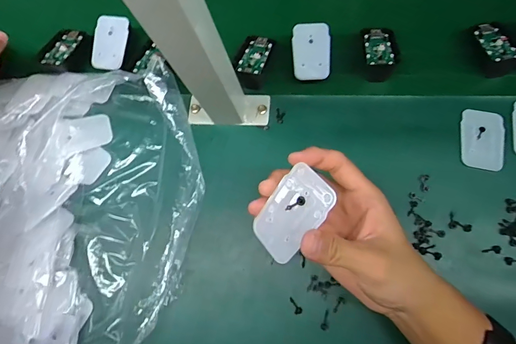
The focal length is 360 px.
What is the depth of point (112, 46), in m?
0.469
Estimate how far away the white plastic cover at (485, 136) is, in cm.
41.7
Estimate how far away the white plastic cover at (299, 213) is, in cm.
26.9
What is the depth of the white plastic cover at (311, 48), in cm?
44.9
